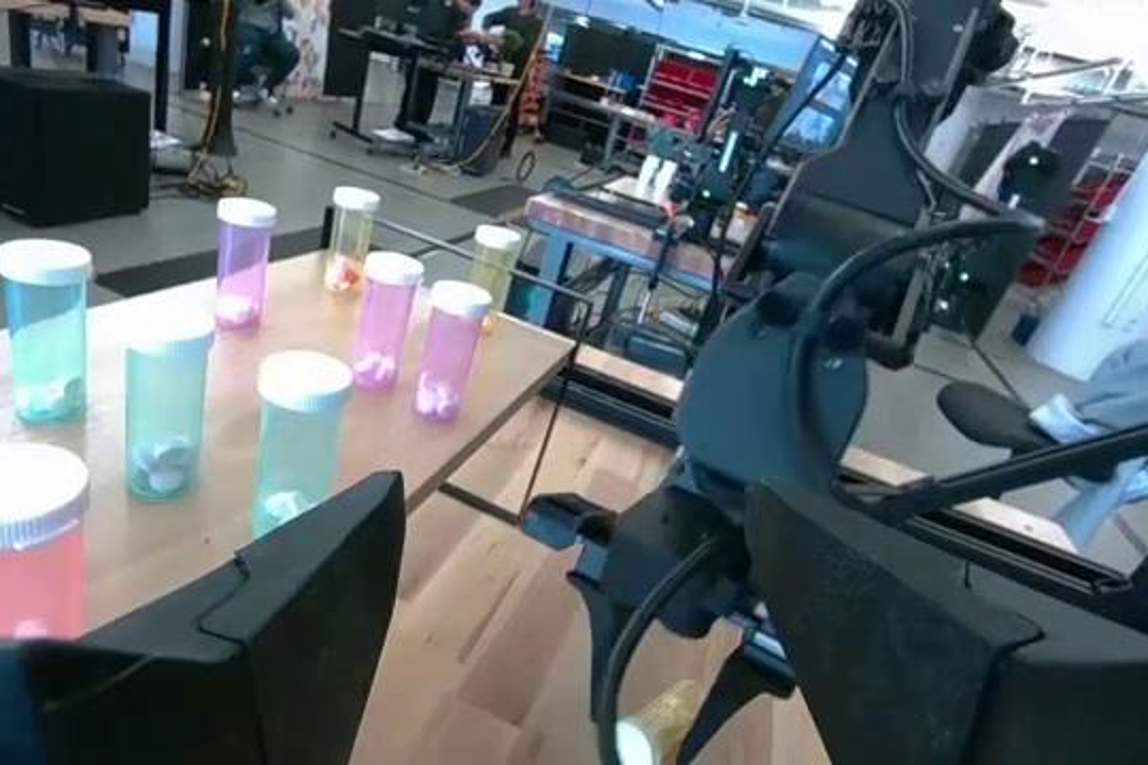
Would the white cap located at (5, 496) need a longer hook than the bottle located at (43, 264) to pull it in to the camera? Return JSON. -> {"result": "no"}
Towing the bottle located at (43, 264) and the white cap located at (5, 496) away from the lens together, is the white cap located at (5, 496) the trailing one? Return JSON. -> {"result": "yes"}
